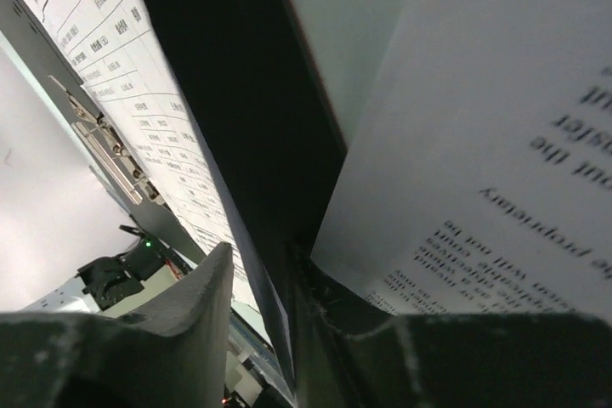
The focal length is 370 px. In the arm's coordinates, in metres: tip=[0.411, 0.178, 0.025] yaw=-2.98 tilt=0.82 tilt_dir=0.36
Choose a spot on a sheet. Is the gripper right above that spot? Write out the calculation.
Sheet: pixel (467, 225)
Going straight down, the gripper lands at: (258, 247)
Gap right in the image ≈ 0.050 m
Gap up in the image ≈ 0.075 m
Image right, in the arm's axes = (cos(yaw), sin(yaw)) = (cos(-2.98), sin(-2.98)) = (-0.987, -0.161)
Image up, in the arm's axes = (-sin(yaw), cos(yaw)) = (0.161, -0.987)
Move = gap right × image right + gap up × image up = 0.050 × (-0.987, -0.161) + 0.075 × (0.161, -0.987) = (-0.037, -0.082) m
New position = tip + move = (0.411, 0.178) + (-0.037, -0.082) = (0.374, 0.096) m
Length of the move = √((-0.037)² + (-0.082)²) = 0.090 m
Lined up (within 0.02 m)? 0.090 ≥ 0.02, so no
